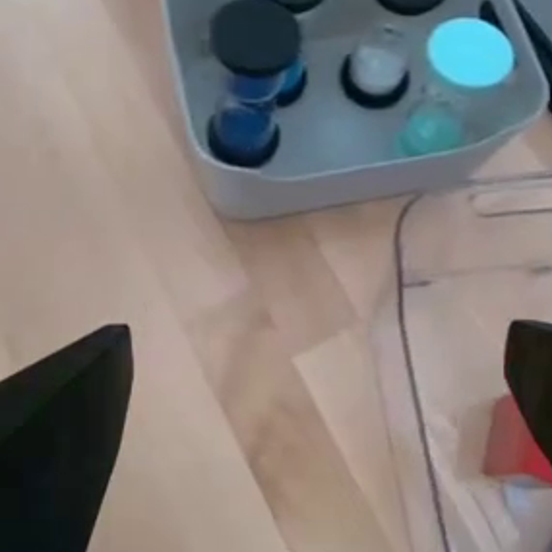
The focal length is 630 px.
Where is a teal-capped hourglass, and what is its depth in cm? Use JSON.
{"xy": [471, 57], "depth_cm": 31.8}
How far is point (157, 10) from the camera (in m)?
0.443
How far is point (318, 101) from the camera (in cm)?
42.0
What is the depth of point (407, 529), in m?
0.327
